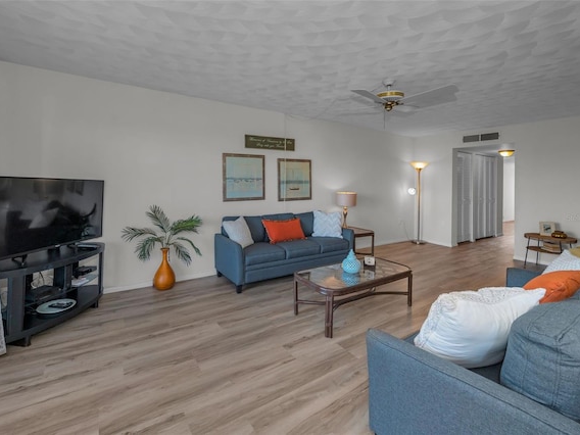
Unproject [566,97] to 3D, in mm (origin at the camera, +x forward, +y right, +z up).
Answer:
(4021, 3599, 1570)

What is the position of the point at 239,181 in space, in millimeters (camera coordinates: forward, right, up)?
(4438, -784, 553)

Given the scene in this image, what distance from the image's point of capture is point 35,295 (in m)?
2.42

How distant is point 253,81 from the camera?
3395 millimetres

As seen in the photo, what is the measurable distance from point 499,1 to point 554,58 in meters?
1.39

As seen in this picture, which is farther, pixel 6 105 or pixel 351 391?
pixel 6 105

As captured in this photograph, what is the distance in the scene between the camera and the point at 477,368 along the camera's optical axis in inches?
53.7

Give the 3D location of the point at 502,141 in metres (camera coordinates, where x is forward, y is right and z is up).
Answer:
(5.68, 3.96, 1.42)

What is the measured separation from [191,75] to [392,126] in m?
4.08

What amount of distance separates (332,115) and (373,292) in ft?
10.3

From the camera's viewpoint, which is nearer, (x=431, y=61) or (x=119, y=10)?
(x=119, y=10)

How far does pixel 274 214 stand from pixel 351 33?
2.76m

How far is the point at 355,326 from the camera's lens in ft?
9.15

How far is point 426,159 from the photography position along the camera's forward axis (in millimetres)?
6880

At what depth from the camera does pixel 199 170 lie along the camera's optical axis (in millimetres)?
4087

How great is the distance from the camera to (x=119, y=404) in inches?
67.7

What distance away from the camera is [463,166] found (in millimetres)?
6892

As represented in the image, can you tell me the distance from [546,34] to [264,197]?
3545 millimetres

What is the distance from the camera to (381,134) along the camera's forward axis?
6426 mm

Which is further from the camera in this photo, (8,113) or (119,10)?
(8,113)

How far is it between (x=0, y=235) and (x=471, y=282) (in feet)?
17.0

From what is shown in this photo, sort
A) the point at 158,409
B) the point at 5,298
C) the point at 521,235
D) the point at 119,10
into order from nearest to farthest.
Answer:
1. the point at 158,409
2. the point at 119,10
3. the point at 5,298
4. the point at 521,235

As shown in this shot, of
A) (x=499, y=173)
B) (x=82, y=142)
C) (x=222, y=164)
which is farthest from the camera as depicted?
(x=499, y=173)
